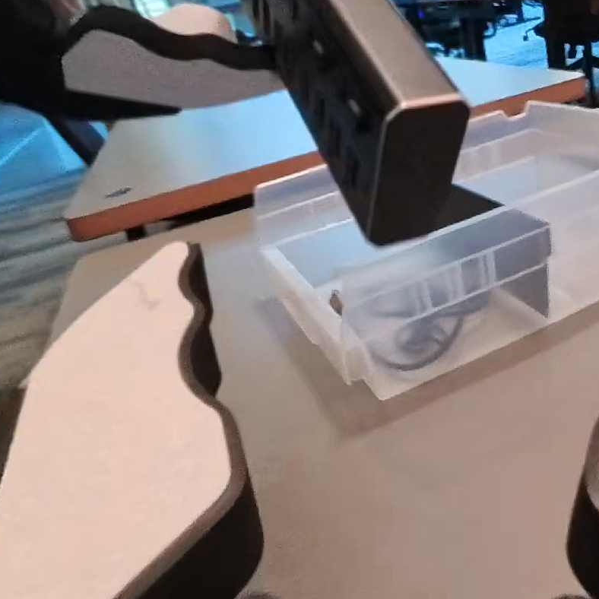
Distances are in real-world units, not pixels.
The straight-line distance between the spot at pixel (465,36) and the spot at pixel (545,318) is 4.195 metres.
The Euclidean distance from the spot at pixel (311,528) to the spot at pixel (274,553) measures 0.020 metres.
The photo places the spot at pixel (545,318) at a depth of 0.399 metres.
From where the picture was taken, the spot at pixel (515,103) is about 0.838 metres away.
Looking at the spot at pixel (465,36) and the spot at pixel (310,320), the one further back is the spot at pixel (465,36).
